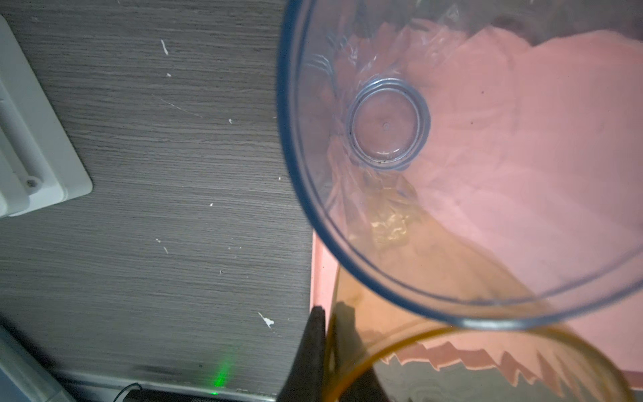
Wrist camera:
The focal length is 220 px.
Checking: how far is pixel (140, 23) from the blue tumbler at pixel (385, 124) in centimetres? A rough figure will do.
approximately 20 centimeters
Now determine: pixel (224, 300) or pixel (140, 23), which is farther from the camera?
pixel (224, 300)
Judging from the image, how far is pixel (68, 78) from pixel (224, 300) in centimetres? A rough figure will do.
approximately 22 centimeters
Can you tell me which is farther away, pixel (136, 193) or pixel (280, 45)?
pixel (136, 193)
At what distance from the camera does the blue tumbler at pixel (385, 124) appear in centimetres? A rough figure will do.
approximately 17 centimeters
Is the distance from the camera to pixel (213, 329) smaller than the distance from the camera to pixel (111, 58)? Write 1 for yes and 0 for no.
0
Distance from pixel (111, 58) to pixel (213, 329) in centimetres? A rough figure will do.
approximately 25 centimeters
What is the true 3D distance from pixel (136, 193) to pixel (280, 45) in centimetres? A rough figure will do.
approximately 18 centimeters
